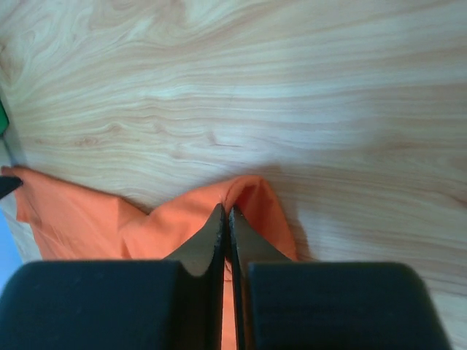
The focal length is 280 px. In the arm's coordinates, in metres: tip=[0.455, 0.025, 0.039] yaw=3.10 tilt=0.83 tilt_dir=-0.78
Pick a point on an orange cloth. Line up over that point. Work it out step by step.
Orange cloth: pixel (76, 222)
Going straight down, the gripper lands at: (251, 198)
Offset right in the picture ≈ -0.264 m
Offset up in the picture ≈ -0.107 m
Picture right, in the arm's axes = (cos(yaw), sin(yaw)) = (cos(3.10), sin(3.10)) = (-0.999, 0.042)
Picture up, in the arm's axes = (-sin(yaw), cos(yaw)) = (-0.042, -0.999)
Move = offset right × picture right + offset up × picture up = -0.264 × (-0.999, 0.042) + (-0.107) × (-0.042, -0.999) = (0.268, 0.096) m
New position = tip + move = (0.455, 0.025) + (0.268, 0.096) = (0.723, 0.121) m
Distance to move = √(0.268² + 0.096²) = 0.285 m
Lined up before moving (within 0.02 m)? 0.285 ≥ 0.02, so no
